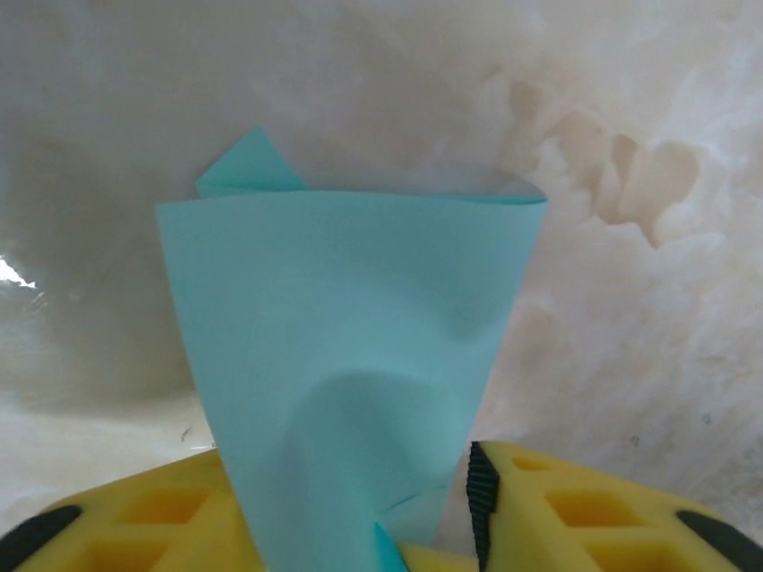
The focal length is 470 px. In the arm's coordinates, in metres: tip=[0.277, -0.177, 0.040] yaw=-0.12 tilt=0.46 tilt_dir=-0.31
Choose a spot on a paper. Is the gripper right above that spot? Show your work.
Paper: at (342, 316)
Where the gripper would land: (329, 379)
Error right in the image ≈ 0.000 m
Error up in the image ≈ 0.027 m
Image right, in the arm's axes = (cos(yaw), sin(yaw)) = (cos(-0.12), sin(-0.12)) = (0.993, -0.120)
Image up, in the arm's axes = (-sin(yaw), cos(yaw)) = (0.120, 0.993)
Move = error right × image right + error up × image up = 0.000 × (0.993, -0.120) + 0.027 × (0.120, 0.993) = (0.003, 0.027) m
Goal = tip + move = (0.277, -0.177) + (0.003, 0.027) = (0.280, -0.150) m
Distance to move = √(0.003² + 0.027²) = 0.027 m
Lined up (within 0.02 m)? 0.027 ≥ 0.02, so no
